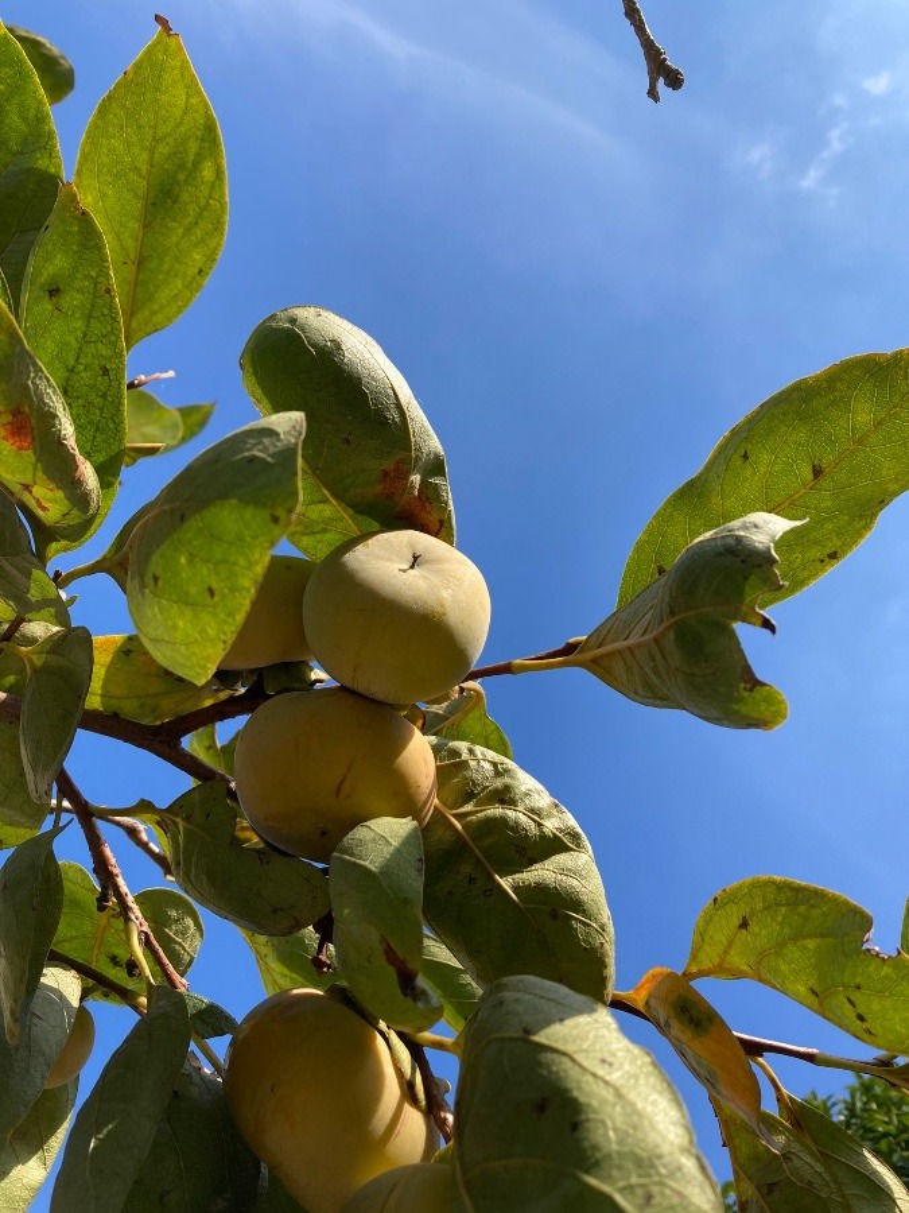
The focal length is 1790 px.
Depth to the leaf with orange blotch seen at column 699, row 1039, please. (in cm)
about 58.9 centimetres
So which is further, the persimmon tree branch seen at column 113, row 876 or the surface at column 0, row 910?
the persimmon tree branch seen at column 113, row 876
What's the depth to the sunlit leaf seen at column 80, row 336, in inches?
about 23.2 inches
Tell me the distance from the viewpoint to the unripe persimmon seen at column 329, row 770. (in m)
about 0.538 metres
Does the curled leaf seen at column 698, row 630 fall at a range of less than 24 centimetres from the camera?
no
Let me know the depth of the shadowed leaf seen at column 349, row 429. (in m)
about 0.600 metres
